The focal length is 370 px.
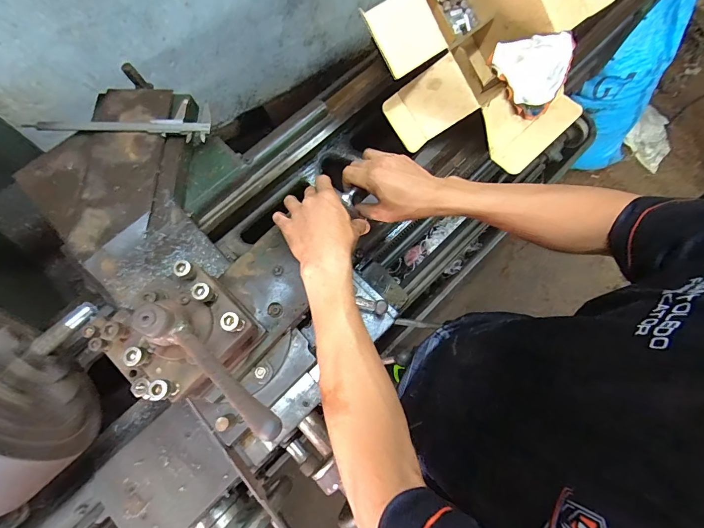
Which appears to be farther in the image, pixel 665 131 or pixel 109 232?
pixel 665 131

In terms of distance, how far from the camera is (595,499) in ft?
0.694

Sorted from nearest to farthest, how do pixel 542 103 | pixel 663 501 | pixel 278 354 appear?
pixel 663 501
pixel 278 354
pixel 542 103

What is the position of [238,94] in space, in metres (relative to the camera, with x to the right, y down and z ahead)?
(-0.482, -0.722, 1.559)

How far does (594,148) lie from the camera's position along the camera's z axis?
1.462 metres

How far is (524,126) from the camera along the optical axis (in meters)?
0.697

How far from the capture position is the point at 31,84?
113.5 centimetres

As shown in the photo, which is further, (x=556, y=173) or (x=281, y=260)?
(x=556, y=173)

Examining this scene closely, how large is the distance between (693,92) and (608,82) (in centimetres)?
107.6

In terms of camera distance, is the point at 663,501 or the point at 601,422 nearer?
the point at 663,501

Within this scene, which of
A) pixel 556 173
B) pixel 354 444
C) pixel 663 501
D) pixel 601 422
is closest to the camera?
pixel 663 501

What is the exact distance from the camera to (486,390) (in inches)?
16.09

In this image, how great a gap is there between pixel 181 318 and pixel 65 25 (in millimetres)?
1226

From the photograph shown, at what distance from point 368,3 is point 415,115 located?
1.327 meters

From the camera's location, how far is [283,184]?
718 mm

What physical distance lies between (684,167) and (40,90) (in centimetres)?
254.1

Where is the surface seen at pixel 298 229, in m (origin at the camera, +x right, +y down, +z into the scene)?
(-0.063, -0.040, 0.432)

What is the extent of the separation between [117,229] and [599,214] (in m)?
0.665

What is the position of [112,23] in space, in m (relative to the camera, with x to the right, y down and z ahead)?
(-0.732, -0.736, 1.116)

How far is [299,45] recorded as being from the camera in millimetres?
1562

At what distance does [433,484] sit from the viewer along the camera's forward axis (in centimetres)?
39.3

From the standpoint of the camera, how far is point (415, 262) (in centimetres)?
115.4

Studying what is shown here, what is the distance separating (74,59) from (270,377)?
127.6 centimetres
